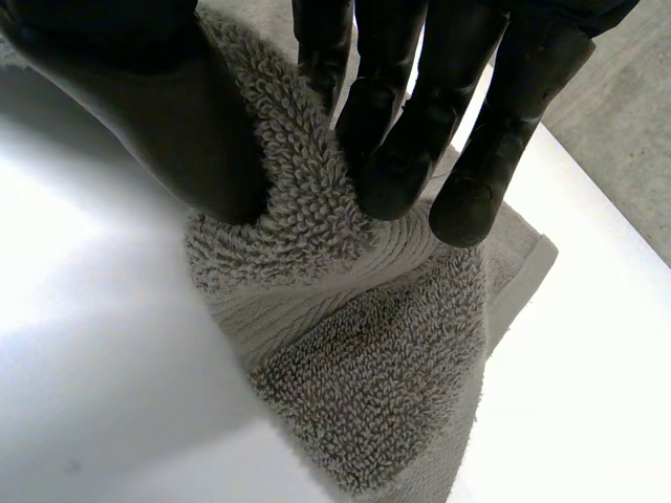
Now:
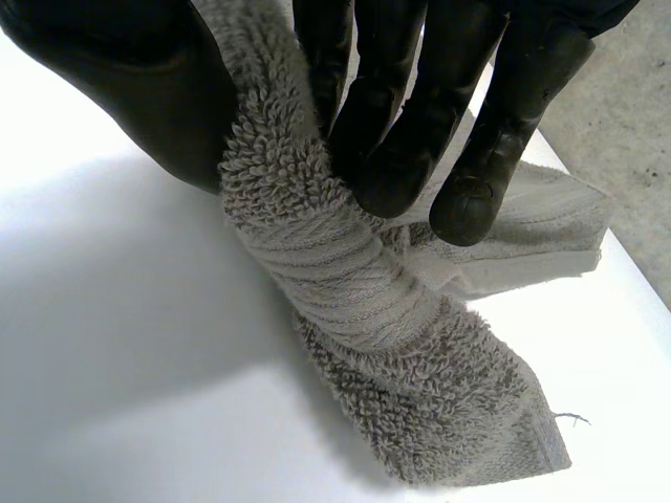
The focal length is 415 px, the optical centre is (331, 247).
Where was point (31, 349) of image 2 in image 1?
[116, 434]
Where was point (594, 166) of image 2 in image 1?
[640, 196]
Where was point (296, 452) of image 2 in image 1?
out of view
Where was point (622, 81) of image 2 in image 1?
[662, 110]
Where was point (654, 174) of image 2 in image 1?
out of view
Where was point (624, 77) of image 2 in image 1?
[664, 106]
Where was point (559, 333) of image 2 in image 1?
[615, 383]
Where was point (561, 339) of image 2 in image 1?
[617, 388]
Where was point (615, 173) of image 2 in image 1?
[664, 203]
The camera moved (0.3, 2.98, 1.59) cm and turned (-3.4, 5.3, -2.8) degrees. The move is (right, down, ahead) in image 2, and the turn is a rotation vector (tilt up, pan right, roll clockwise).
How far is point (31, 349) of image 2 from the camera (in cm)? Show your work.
Same point in image 1: (116, 434)
Lens distortion: small
With the camera's turn undone = (116, 434) rotated by (3.4, -5.3, 2.8) degrees = (62, 403)
Parallax in y = 403 - 349 = 54 px
Pixels from centre = 403 - 247 = 156 px
Depth = (focal length * move down - pixels from centre * move ahead) / parallax = (415 * 2.98 - 156 * 1.59) / 54 = (1236.7 - 248.04) / 54 = 988.66 / 54 = 18.3 cm
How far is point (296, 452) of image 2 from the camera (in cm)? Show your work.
Same point in image 1: out of view, so can't triangulate
Estimated depth ≈ 21.3 cm
